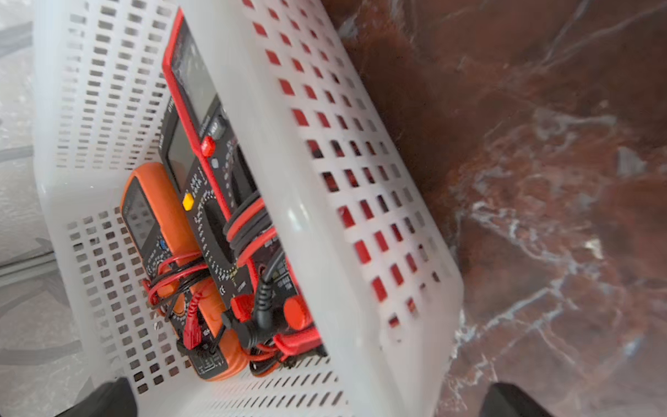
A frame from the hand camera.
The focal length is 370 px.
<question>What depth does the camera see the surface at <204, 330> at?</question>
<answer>276 millimetres</answer>
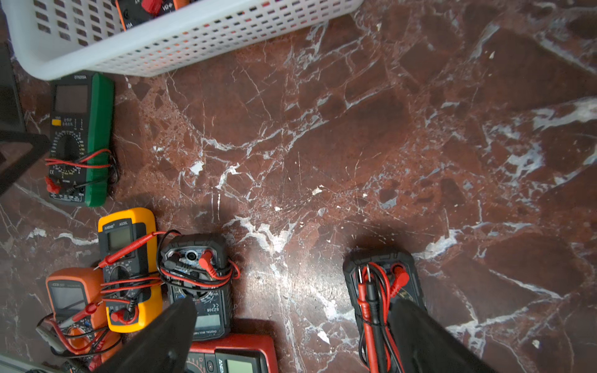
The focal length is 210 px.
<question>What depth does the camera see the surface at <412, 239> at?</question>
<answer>216 millimetres</answer>
